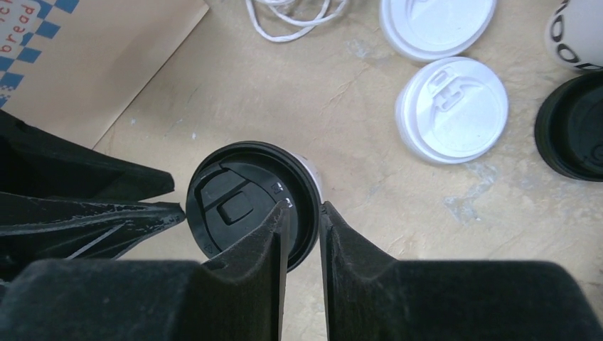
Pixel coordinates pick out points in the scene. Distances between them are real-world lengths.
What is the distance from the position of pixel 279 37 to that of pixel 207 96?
0.09 m

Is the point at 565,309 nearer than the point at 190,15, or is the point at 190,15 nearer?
the point at 565,309

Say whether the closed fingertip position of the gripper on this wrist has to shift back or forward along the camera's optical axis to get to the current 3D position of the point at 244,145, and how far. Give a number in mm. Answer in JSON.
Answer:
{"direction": "forward", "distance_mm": 33}

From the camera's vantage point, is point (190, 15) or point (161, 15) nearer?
point (161, 15)

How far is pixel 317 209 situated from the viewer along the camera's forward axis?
181 millimetres

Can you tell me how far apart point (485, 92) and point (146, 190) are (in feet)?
0.87

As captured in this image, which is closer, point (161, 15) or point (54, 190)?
point (54, 190)

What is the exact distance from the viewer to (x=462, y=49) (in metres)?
0.25

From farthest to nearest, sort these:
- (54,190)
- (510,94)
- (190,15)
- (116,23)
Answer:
(190,15) → (510,94) → (116,23) → (54,190)

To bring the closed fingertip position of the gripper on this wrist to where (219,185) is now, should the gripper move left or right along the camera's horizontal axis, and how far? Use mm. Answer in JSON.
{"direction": "left", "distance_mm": 50}

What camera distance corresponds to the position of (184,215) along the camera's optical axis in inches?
7.45

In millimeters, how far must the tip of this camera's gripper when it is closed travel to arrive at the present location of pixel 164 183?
104

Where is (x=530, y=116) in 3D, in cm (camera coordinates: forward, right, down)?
(26.5, 19.3, -5.1)

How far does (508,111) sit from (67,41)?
35.9cm

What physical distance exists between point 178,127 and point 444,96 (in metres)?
0.26

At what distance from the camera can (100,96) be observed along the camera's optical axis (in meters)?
0.29

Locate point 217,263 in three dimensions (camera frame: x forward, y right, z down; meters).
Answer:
(0.076, -0.022, 0.022)

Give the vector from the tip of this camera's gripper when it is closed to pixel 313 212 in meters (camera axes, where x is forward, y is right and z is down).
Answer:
(0.031, 0.005, 0.006)

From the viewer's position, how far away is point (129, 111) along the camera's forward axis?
327mm

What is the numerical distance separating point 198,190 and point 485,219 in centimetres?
25.0

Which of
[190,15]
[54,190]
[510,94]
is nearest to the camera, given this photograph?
[54,190]

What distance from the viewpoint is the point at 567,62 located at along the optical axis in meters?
0.24

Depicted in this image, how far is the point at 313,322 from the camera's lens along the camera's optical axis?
1.053 ft

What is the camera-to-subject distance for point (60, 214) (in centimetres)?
13.6

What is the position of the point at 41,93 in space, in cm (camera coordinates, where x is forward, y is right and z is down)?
(24.4, -21.2, -6.6)

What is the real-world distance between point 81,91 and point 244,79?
14.4 cm

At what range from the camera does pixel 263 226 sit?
0.353 ft
